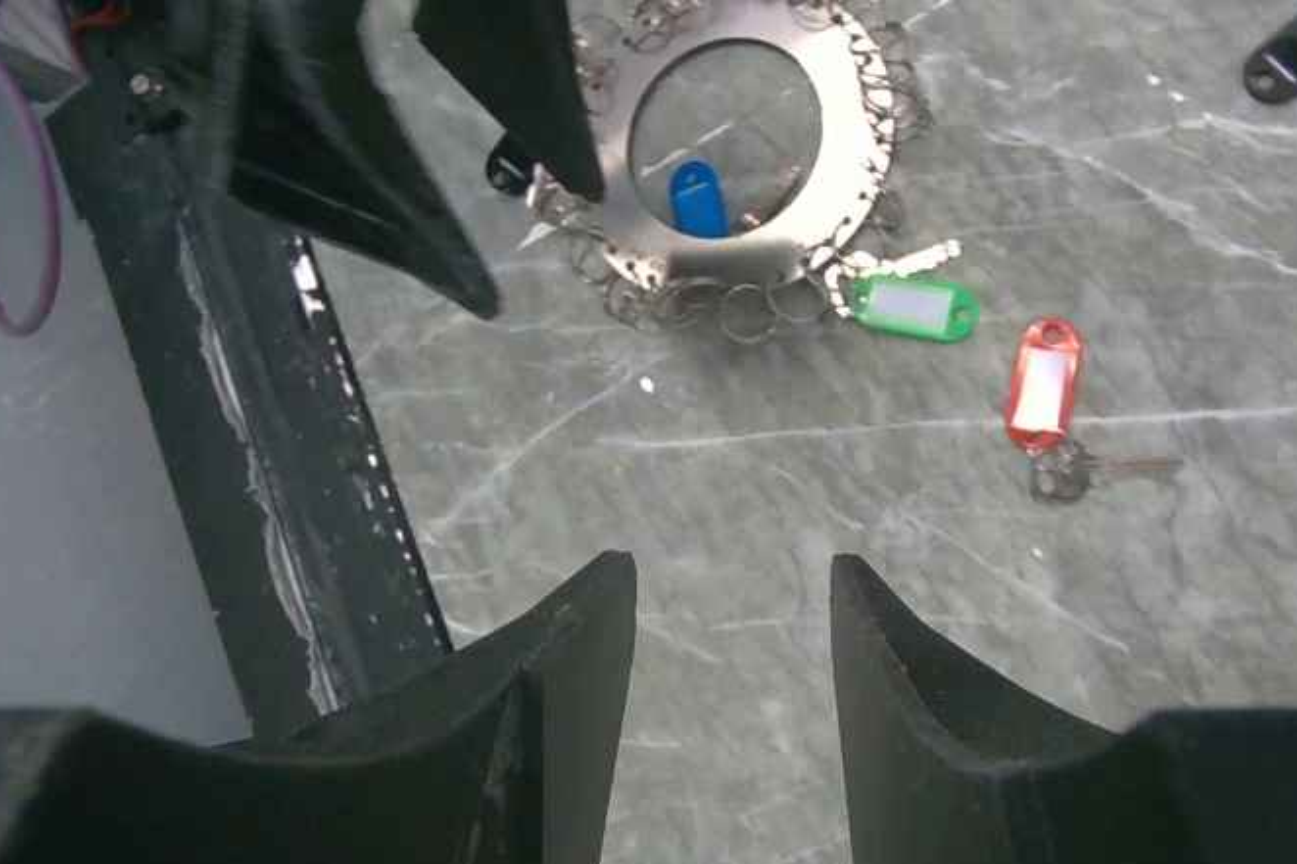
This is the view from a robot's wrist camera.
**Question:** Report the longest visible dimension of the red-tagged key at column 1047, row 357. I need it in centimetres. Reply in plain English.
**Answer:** 5.0 cm.

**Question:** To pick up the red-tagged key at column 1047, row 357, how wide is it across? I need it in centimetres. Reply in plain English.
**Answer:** It measures about 2.2 cm.

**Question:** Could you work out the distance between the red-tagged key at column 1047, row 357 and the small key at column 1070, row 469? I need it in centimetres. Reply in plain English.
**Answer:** ~4.2 cm

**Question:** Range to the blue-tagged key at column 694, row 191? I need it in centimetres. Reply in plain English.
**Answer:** That's 35.4 cm.

